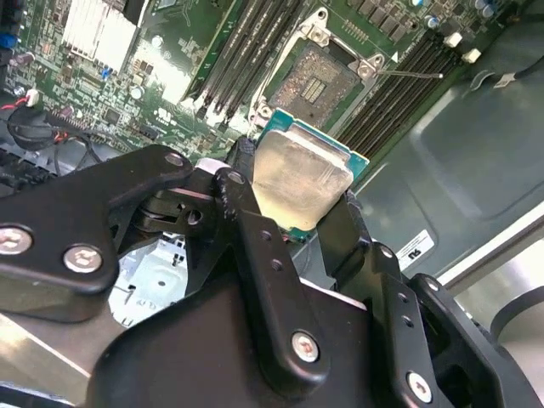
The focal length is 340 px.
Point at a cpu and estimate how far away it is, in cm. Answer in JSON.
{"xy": [302, 174], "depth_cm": 14.0}
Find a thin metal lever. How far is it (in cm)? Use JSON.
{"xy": [414, 74], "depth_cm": 26.4}
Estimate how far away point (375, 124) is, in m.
0.287
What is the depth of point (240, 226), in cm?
8.6
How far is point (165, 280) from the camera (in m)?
0.287
